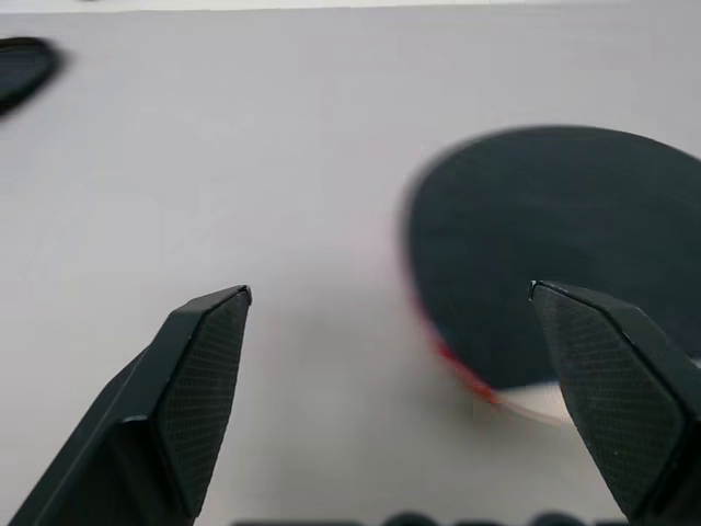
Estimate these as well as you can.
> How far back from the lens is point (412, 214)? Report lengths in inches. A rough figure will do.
~8in
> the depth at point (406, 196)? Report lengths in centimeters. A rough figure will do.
~22cm
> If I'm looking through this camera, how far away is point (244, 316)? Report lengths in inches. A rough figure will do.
~4in
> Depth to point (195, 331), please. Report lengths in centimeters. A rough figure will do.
~7cm
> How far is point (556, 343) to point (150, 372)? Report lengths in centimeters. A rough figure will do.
~8cm
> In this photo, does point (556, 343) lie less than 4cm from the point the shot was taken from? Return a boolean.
false
